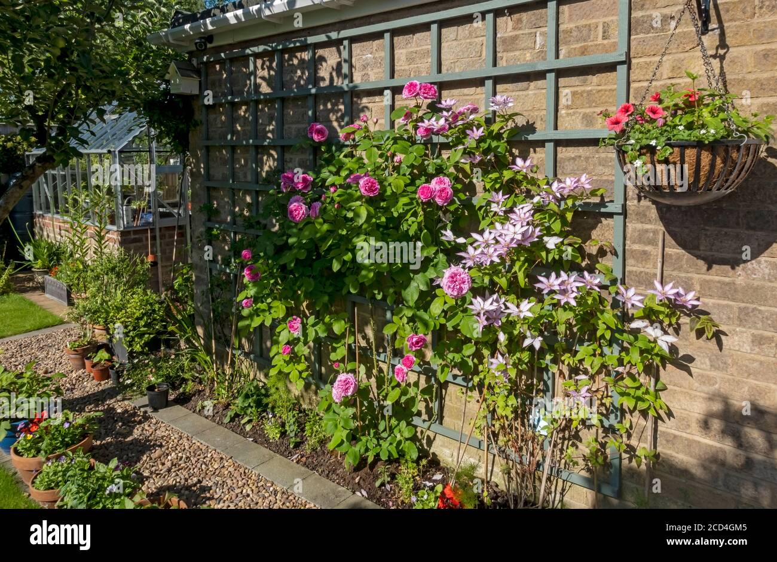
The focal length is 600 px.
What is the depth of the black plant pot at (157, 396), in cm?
564.5
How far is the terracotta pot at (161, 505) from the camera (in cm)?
376.4
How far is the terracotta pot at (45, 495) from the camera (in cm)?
391.6
